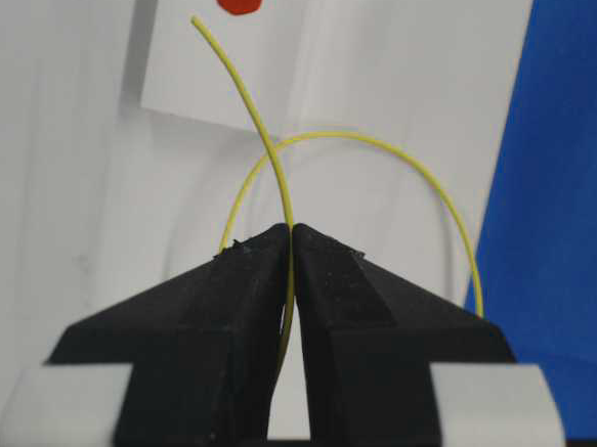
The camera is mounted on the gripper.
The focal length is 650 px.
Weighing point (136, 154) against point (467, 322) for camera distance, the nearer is point (467, 322).
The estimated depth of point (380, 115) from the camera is 10 in.
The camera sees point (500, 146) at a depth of 11 in.
